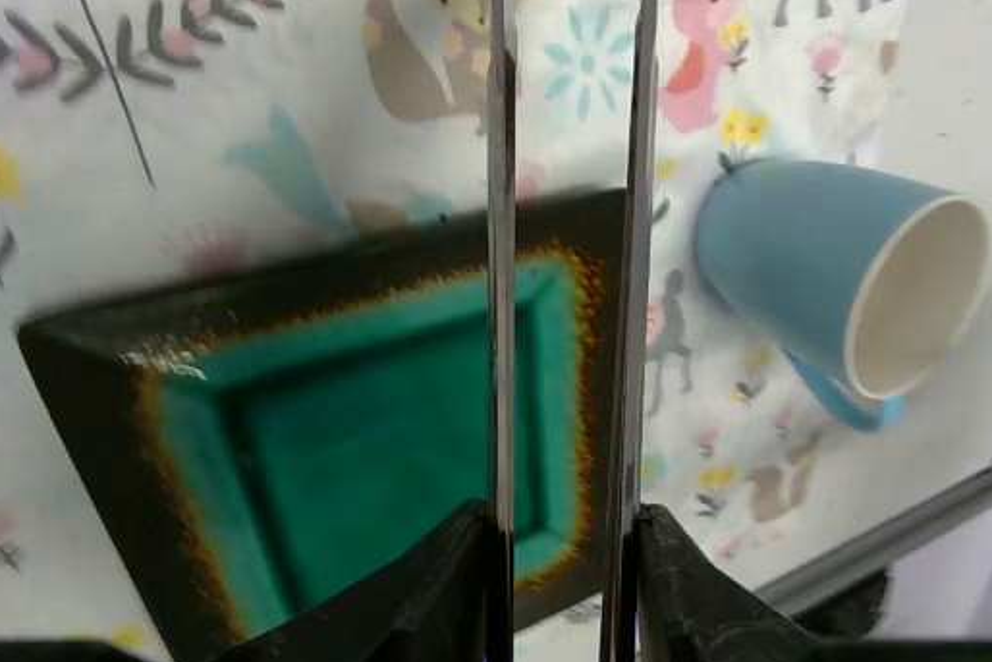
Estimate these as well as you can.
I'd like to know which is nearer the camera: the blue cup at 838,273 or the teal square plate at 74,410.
The teal square plate
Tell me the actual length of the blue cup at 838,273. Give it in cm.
12.2 centimetres
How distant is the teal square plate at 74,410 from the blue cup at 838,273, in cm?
25.3 centimetres
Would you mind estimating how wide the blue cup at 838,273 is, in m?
0.079 metres
